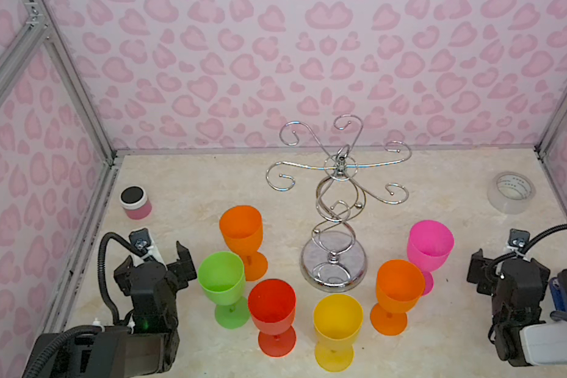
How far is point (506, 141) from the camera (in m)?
1.265
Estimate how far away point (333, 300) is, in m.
0.778
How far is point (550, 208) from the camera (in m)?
1.112
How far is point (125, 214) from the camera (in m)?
1.093
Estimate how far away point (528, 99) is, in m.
1.156
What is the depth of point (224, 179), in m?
1.181
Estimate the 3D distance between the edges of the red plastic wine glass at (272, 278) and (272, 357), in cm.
19.3
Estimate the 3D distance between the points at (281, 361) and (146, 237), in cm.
34.7
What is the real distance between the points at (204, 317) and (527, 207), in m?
0.793
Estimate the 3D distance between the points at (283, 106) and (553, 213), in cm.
71.1
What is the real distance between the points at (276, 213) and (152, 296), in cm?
44.9
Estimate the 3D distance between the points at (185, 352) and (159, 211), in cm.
35.7
